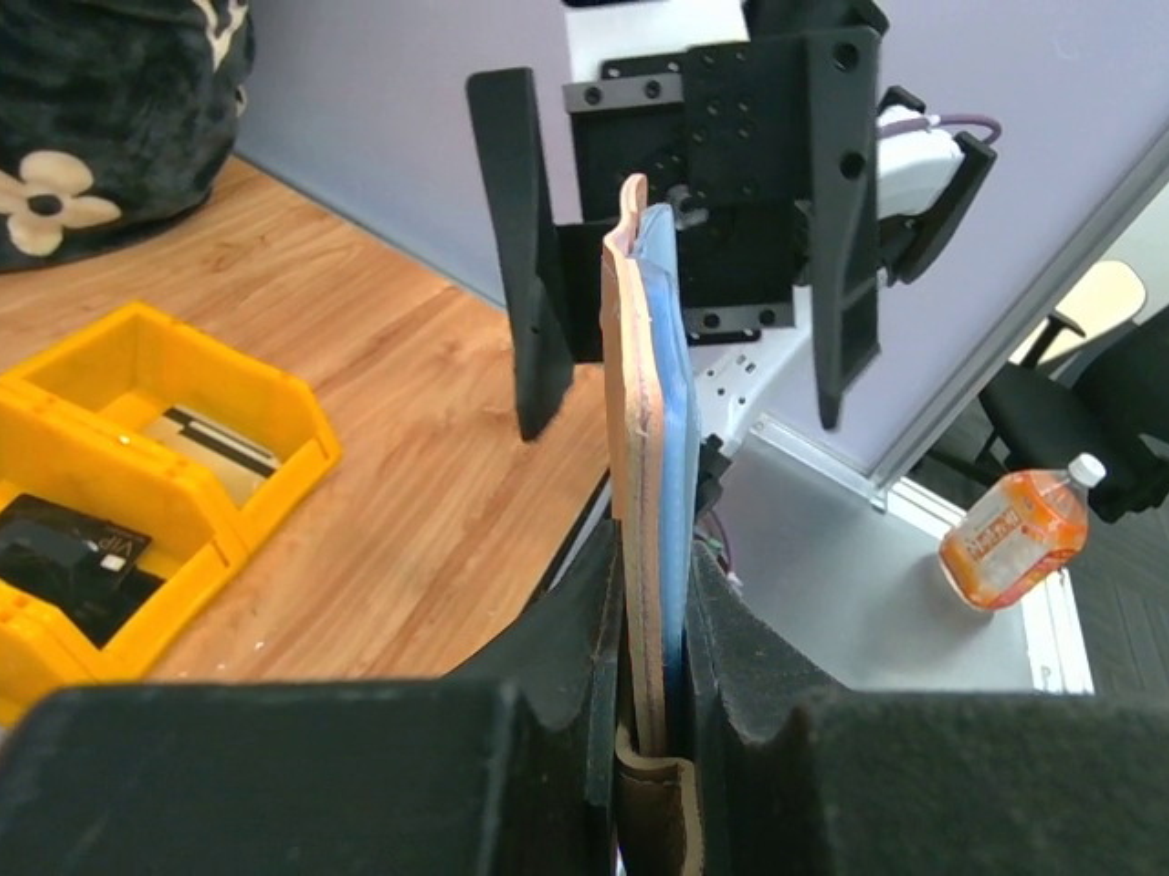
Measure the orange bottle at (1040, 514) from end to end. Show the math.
Physical size ~ 20.2 cm
Endpoints: (958, 591), (1098, 461)
Apparent size = sqrt((1098 - 958)**2 + (591 - 461)**2) = 191 px
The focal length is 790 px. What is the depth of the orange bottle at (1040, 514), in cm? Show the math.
Distance from the camera = focal length * physical size / apparent size = 790 * 20.2 / 191 = 83.5 cm
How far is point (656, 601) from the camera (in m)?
0.090
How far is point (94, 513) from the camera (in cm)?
51.9
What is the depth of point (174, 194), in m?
0.703
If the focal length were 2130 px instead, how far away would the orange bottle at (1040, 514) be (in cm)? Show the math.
Distance from the camera = focal length * physical size / apparent size = 2130 * 20.2 / 191 = 225.3 cm
